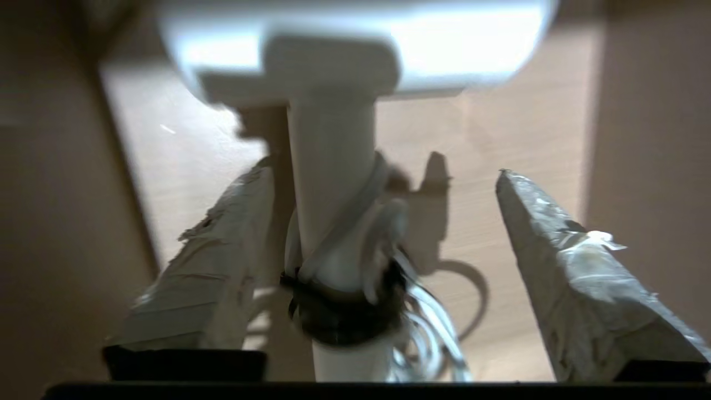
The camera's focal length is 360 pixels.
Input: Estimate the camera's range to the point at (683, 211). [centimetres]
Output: 16.0 centimetres
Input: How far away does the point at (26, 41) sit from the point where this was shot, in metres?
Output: 0.135 metres
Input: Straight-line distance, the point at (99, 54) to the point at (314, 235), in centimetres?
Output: 11.5 centimetres
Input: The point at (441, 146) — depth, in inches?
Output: 7.1 inches
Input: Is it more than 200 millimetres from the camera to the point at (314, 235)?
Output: no
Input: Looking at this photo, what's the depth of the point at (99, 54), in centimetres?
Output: 14.1 centimetres
